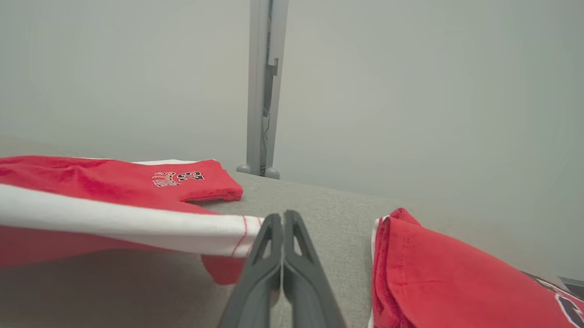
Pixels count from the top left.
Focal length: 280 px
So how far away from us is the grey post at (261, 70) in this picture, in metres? It's roughly 0.644 metres from the lens.
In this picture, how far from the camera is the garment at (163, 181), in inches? 13.6 inches or so.
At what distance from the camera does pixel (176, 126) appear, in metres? Somewhere near 0.714 metres.
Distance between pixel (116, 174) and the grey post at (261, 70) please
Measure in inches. roughly 15.9 inches
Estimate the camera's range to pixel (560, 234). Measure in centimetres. Pixel (560, 234) sits about 66.4 centimetres away.
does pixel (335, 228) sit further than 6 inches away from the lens Yes
